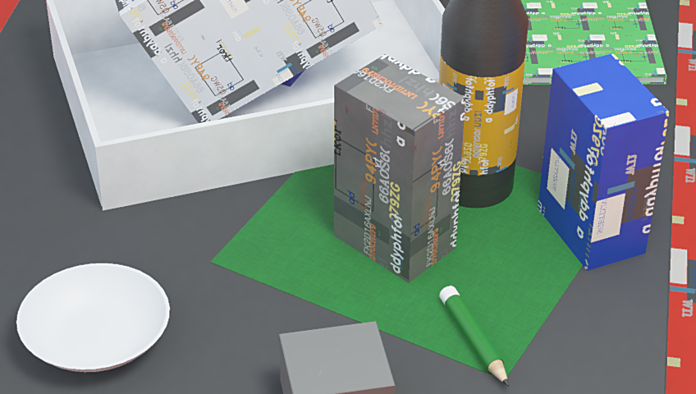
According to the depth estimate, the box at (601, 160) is 1.37 m from the camera.
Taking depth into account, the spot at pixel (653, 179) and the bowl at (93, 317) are 0.50 m apart.
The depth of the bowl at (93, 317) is 1.39 m.
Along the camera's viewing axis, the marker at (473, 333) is 1.36 m out.
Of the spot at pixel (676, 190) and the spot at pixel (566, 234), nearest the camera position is the spot at pixel (566, 234).
